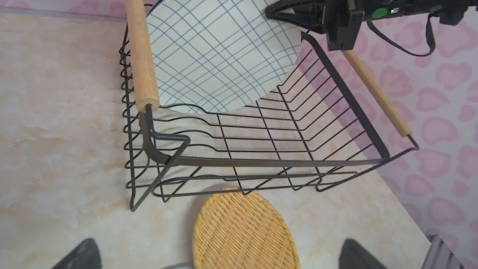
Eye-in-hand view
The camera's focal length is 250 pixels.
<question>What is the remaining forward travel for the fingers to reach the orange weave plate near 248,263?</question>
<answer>roughly 6.7 inches</answer>
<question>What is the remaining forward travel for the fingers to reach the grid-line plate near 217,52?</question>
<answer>roughly 11.9 inches</answer>
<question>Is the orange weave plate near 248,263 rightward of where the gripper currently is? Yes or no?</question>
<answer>yes</answer>
